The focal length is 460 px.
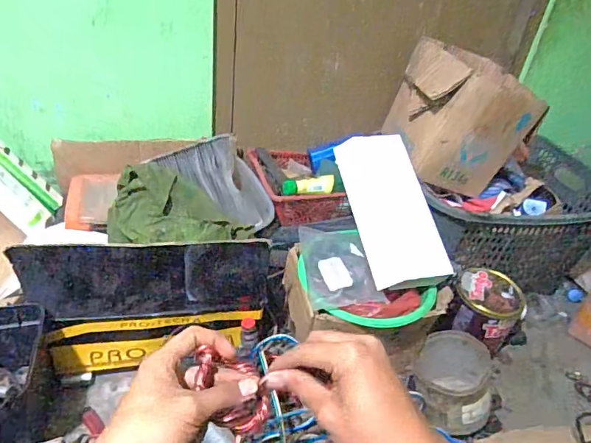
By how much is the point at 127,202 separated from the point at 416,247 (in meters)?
0.550

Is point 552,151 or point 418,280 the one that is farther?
point 552,151

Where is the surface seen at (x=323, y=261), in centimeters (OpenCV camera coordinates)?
(5.5, 7.8, 88.5)

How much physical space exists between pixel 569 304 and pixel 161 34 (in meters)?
1.152

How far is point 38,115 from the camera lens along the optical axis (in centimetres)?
95.8

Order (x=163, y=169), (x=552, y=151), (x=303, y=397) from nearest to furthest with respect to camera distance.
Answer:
(x=303, y=397) → (x=163, y=169) → (x=552, y=151)

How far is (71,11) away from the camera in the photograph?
88.4 centimetres

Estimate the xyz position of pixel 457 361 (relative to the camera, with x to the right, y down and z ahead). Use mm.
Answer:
(311, 268, 874)

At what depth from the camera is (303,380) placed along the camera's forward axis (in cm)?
37.0

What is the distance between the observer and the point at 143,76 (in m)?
0.978

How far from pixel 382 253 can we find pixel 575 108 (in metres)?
0.639

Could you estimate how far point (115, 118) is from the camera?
1.006 metres

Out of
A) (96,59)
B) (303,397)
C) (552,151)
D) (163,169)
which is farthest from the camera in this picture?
(552,151)

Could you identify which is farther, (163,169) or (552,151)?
(552,151)

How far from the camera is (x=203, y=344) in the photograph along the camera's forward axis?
0.401 metres

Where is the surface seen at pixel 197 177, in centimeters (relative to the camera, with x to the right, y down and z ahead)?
(-18.8, -8.4, 88.0)

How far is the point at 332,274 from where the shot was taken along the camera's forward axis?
860 mm

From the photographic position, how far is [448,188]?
98.6 cm

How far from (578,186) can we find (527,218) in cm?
18.5

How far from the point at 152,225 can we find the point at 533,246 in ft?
2.867

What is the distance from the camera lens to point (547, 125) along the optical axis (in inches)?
45.97

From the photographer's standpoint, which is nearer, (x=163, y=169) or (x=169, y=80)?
(x=163, y=169)

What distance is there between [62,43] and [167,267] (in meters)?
0.498
